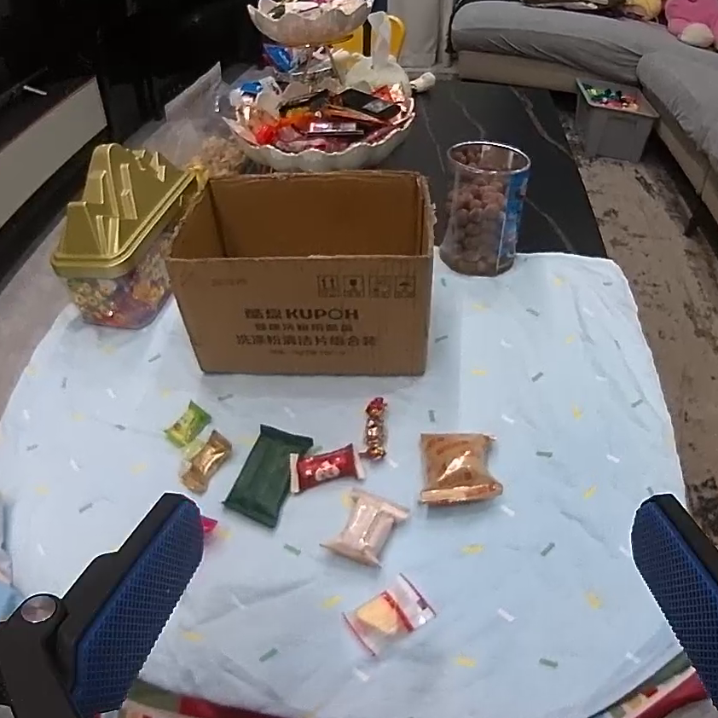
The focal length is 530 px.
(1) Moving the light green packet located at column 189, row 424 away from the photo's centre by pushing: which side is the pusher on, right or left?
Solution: right
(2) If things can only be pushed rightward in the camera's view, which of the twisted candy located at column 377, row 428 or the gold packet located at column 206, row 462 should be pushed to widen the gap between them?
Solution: the twisted candy
